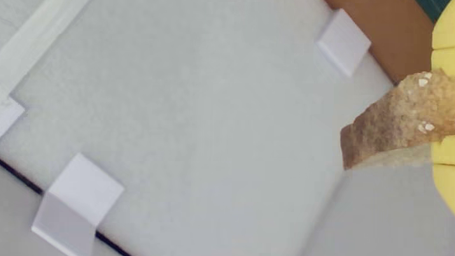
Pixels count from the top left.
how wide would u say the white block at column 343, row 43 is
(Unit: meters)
around 0.079 meters
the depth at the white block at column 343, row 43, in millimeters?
around 711 millimeters
